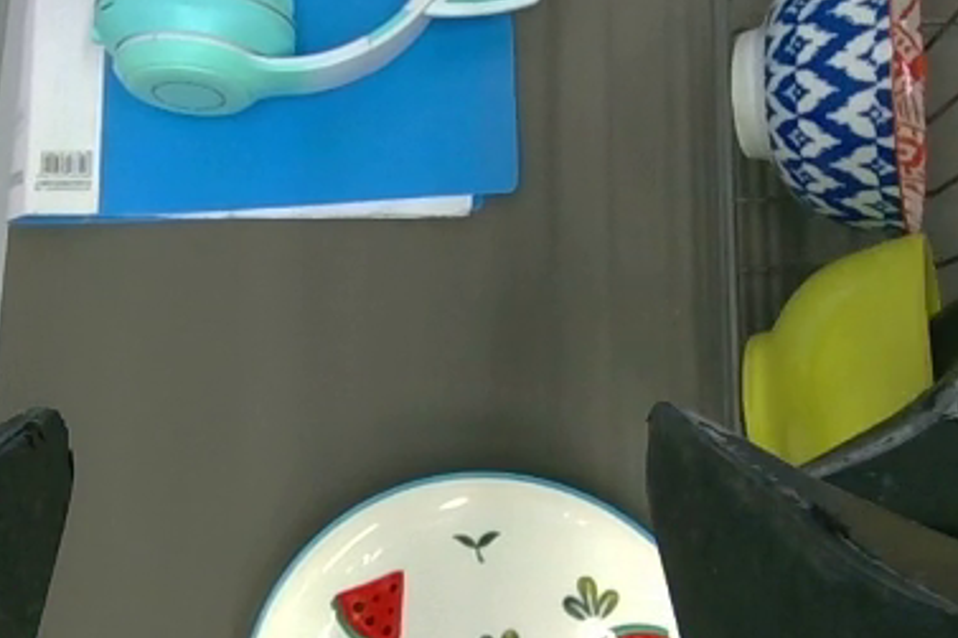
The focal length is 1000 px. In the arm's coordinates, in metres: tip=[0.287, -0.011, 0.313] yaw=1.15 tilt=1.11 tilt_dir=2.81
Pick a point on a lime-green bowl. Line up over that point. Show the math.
Lime-green bowl: pixel (842, 357)
Going straight down, the gripper lands at: (473, 498)
Gap right in the picture ≈ 0.121 m
Gap up in the picture ≈ 0.039 m
Picture right, in the arm's axes = (cos(yaw), sin(yaw)) = (cos(1.15), sin(1.15)) = (0.408, 0.913)
Picture up, in the arm's axes = (-sin(yaw), cos(yaw)) = (-0.913, 0.408)
Move = gap right · picture right + gap up · picture up = 0.121 · (0.408, 0.913) + 0.039 · (-0.913, 0.408) = (0.014, 0.126) m
New position = tip + move = (0.287, -0.011) + (0.014, 0.126) = (0.301, 0.115) m
Distance to move = √(0.014² + 0.126²) = 0.127 m
Lined up to begin with (within 0.02 m)? 0.127 ≥ 0.02, so no
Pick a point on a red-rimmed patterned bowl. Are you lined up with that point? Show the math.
Red-rimmed patterned bowl: pixel (829, 72)
Going straight down, the gripper lands at: (473, 498)
Gap right in the picture ≈ 0.124 m
Gap up in the picture ≈ 0.130 m
Picture right, in the arm's axes = (cos(yaw), sin(yaw)) = (cos(1.15), sin(1.15)) = (0.408, 0.913)
Picture up, in the arm's axes = (-sin(yaw), cos(yaw)) = (-0.913, 0.408)
Move = gap right · picture right + gap up · picture up = 0.124 · (0.408, 0.913) + 0.130 · (-0.913, 0.408) = (-0.068, 0.166) m
New position = tip + move = (0.287, -0.011) + (-0.068, 0.166) = (0.219, 0.155) m
Distance to move = √((-0.068)² + 0.166²) = 0.179 m
Lined up (within 0.02 m)? 0.179 ≥ 0.02, so no
